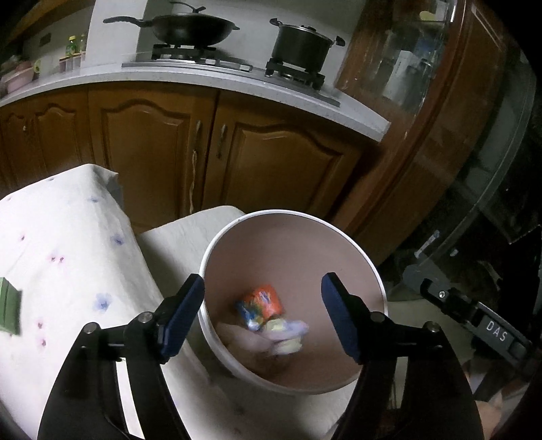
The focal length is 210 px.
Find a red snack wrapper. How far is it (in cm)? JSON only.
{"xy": [271, 309], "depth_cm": 32.5}
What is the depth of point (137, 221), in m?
0.793
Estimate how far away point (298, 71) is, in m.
0.613
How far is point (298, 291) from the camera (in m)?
0.329
